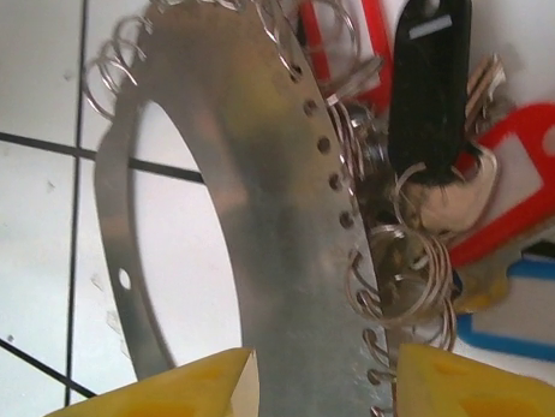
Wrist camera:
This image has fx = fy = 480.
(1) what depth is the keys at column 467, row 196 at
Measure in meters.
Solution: 0.106 meters
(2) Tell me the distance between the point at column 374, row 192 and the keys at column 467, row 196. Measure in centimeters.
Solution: 2.2 centimeters
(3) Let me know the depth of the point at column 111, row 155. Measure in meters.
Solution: 0.184 meters
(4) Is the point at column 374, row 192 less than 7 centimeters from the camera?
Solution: nope
